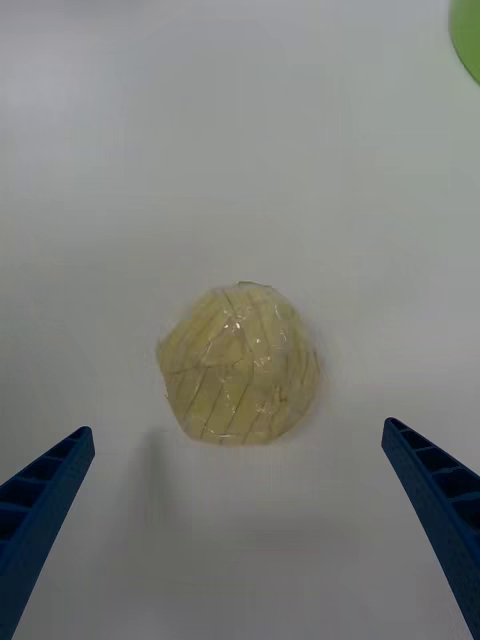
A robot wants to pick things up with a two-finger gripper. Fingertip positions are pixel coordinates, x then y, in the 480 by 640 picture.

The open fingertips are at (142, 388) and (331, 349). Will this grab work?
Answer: Yes

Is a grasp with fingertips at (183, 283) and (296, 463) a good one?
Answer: Yes

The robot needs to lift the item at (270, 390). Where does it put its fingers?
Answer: [[198, 466], [273, 280]]

